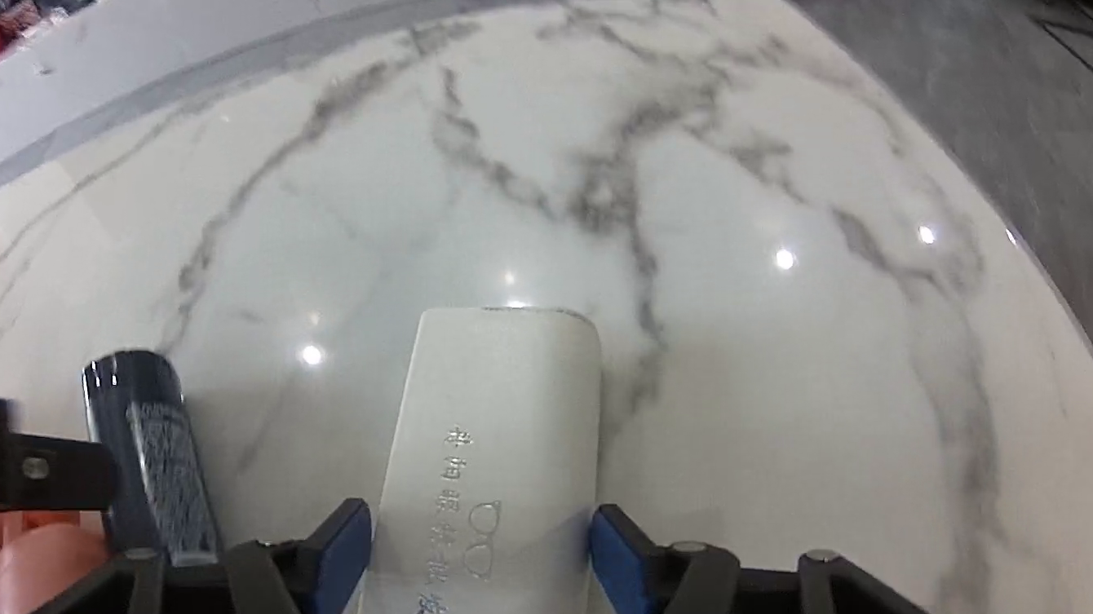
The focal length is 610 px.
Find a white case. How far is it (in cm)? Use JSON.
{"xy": [477, 575], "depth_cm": 11.6}
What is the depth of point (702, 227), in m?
0.22
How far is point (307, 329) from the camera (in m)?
0.22
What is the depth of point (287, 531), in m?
0.17
